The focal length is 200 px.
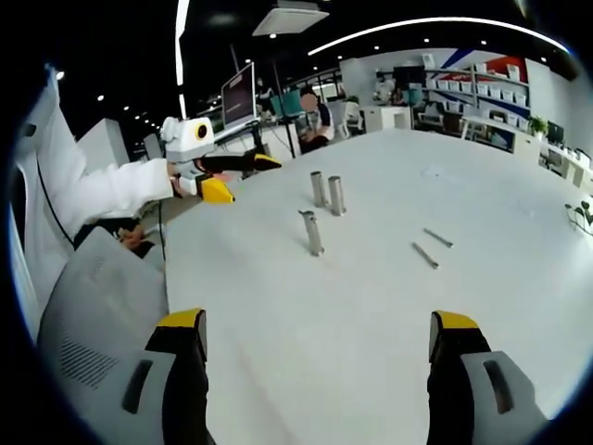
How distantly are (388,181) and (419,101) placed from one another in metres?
4.07

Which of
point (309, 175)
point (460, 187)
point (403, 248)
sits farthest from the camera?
point (309, 175)

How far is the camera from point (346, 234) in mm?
287

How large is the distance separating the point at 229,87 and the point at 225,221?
750mm

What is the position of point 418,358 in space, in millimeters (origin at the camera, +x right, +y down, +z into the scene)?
(96, 115, 124)

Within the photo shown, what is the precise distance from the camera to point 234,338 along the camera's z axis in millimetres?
177

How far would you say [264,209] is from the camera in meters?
0.40

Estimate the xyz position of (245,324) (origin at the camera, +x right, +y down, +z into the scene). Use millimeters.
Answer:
(-71, 108, 192)

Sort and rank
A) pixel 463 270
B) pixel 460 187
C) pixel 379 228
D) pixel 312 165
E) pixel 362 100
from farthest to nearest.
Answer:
1. pixel 362 100
2. pixel 312 165
3. pixel 460 187
4. pixel 379 228
5. pixel 463 270

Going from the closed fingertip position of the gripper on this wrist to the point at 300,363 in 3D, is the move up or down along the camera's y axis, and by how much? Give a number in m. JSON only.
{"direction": "down", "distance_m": 0.062}

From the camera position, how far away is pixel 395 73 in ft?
8.84

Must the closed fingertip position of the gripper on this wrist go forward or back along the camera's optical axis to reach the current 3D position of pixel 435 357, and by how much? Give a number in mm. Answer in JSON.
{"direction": "back", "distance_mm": 61}

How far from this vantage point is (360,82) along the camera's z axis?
4233 millimetres

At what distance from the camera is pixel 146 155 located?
11.057 ft

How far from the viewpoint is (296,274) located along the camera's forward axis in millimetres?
241

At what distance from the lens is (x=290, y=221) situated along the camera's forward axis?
0.35m

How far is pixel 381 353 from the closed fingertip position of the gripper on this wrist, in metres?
0.08

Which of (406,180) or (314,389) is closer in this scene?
(314,389)

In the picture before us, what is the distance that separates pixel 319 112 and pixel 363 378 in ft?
8.31

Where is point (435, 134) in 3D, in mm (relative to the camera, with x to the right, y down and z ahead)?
(638, -463, 757)

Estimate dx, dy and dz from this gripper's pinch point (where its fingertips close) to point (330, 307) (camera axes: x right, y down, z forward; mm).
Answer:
(19, 22, 68)

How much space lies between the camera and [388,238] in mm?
259

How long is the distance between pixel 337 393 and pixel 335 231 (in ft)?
0.73

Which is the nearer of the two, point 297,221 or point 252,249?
point 252,249

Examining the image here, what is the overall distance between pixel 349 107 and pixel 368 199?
3.46 metres

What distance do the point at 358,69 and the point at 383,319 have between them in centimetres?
609.8
